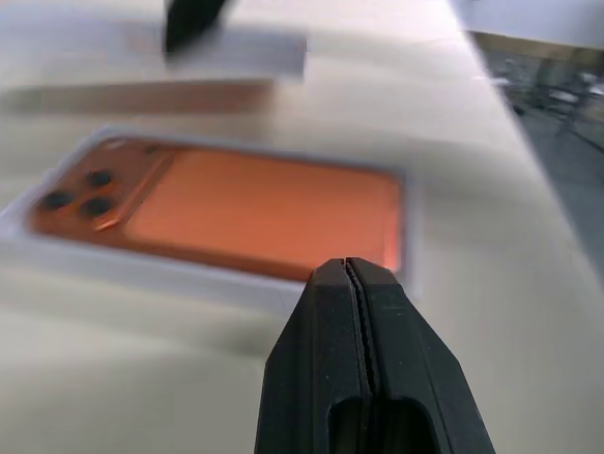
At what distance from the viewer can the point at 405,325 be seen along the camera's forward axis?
0.222ft

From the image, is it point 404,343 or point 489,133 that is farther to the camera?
point 489,133

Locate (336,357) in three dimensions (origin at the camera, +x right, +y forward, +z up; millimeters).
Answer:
(5, 61, -20)

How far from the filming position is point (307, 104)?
0.960 feet

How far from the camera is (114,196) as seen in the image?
0.585 ft

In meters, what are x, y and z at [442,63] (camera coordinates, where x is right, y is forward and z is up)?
(0.132, 0.383, 0.153)

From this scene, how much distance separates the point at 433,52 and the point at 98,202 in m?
0.36

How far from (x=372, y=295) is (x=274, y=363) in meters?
0.02

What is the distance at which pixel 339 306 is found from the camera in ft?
0.23

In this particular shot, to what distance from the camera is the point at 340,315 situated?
6.9 cm

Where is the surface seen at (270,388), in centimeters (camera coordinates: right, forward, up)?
(-0.5, 6.1, -2.4)

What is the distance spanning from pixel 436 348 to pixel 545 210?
0.647ft

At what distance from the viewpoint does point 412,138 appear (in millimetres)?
272

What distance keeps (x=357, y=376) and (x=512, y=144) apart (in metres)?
0.27

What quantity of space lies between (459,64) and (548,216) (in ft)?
0.72

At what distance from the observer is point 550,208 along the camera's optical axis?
225 mm

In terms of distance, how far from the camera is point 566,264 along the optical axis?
0.19 meters

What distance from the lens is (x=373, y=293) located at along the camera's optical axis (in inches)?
2.92
